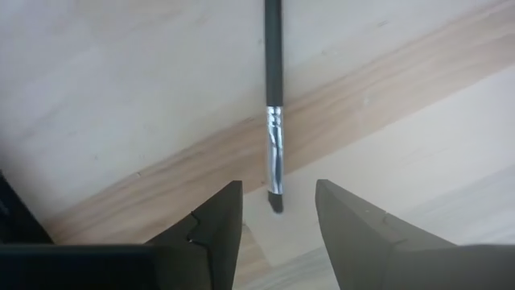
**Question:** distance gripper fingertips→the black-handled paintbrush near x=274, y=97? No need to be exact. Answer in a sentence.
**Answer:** From the fingertips, the distance to the black-handled paintbrush near x=274, y=97 comes to 4 cm.

